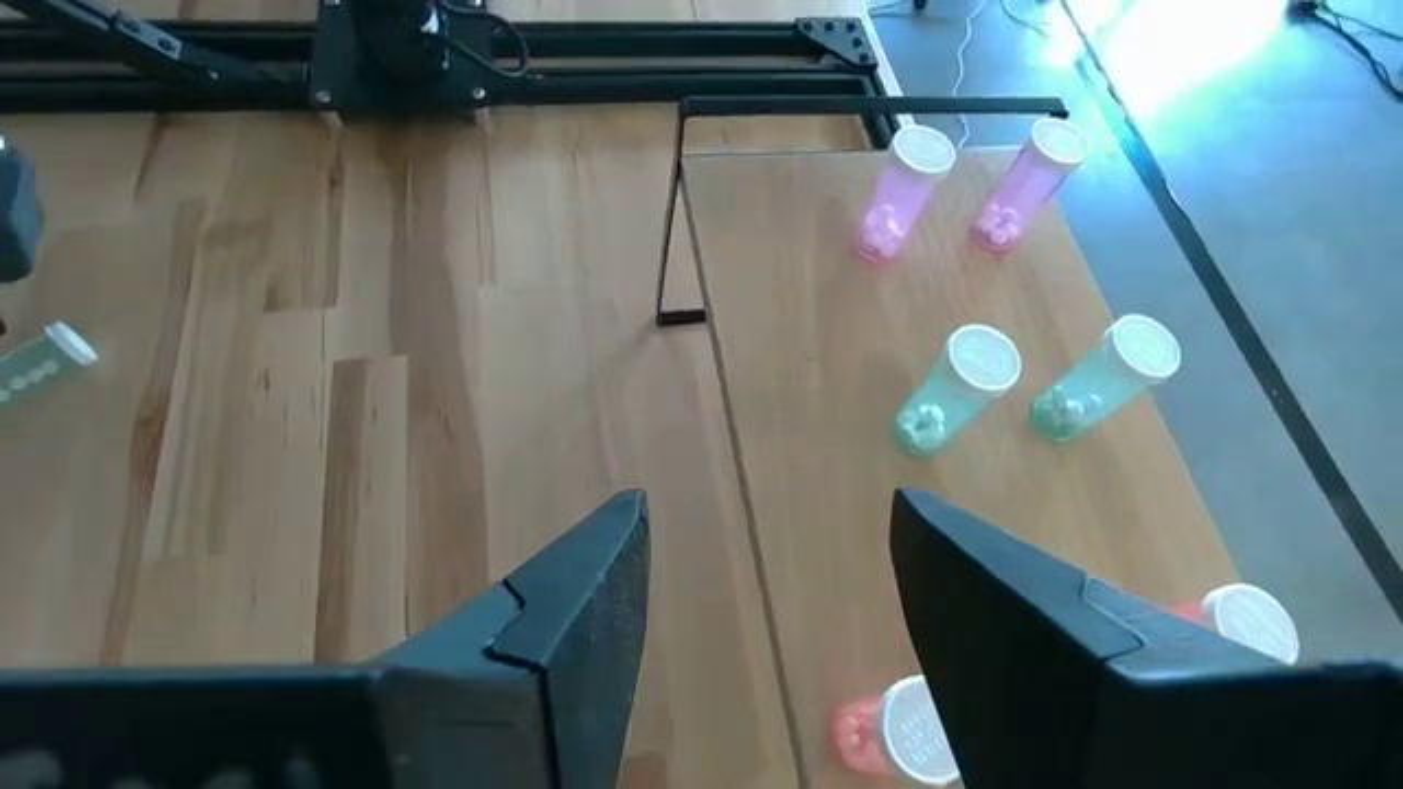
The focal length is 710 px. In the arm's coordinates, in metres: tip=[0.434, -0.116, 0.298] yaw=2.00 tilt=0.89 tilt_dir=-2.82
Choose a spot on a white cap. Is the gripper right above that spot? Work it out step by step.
White cap: pixel (1244, 612)
Where the gripper would land: (661, 721)
Gap right in the image ≈ 0.164 m
Gap up in the image ≈ 0.012 m
Image right, in the arm's axes = (cos(yaw), sin(yaw)) = (cos(2.00), sin(2.00)) = (-0.416, 0.909)
Image up, in the arm's axes = (-sin(yaw), cos(yaw)) = (-0.909, -0.416)
Move = gap right × image right + gap up × image up = 0.164 × (-0.416, 0.909) + 0.012 × (-0.909, -0.416) = (-0.079, 0.144) m
Goal = tip + move = (0.434, -0.116) + (-0.079, 0.144) = (0.355, 0.028) m
Length of the move = √((-0.079)² + 0.144²) = 0.164 m
Lined up (within 0.02 m)? 0.164 ≥ 0.02, so no
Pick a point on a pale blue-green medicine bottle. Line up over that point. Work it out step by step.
Pale blue-green medicine bottle: pixel (1132, 362)
Where the gripper would land: (661, 721)
Gap right in the image ≈ 0.150 m
Gap up in the image ≈ 0.097 m
Image right, in the arm's axes = (cos(yaw), sin(yaw)) = (cos(2.00), sin(2.00)) = (-0.416, 0.909)
Image up, in the arm's axes = (-sin(yaw), cos(yaw)) = (-0.909, -0.416)
Move = gap right × image right + gap up × image up = 0.150 × (-0.416, 0.909) + 0.097 × (-0.909, -0.416) = (-0.151, 0.096) m
Goal = tip + move = (0.434, -0.116) + (-0.151, 0.096) = (0.283, -0.020) m
Length of the move = √((-0.151)² + 0.096²) = 0.179 m
Lined up before the move (within 0.02 m)? 0.179 ≥ 0.02, so no
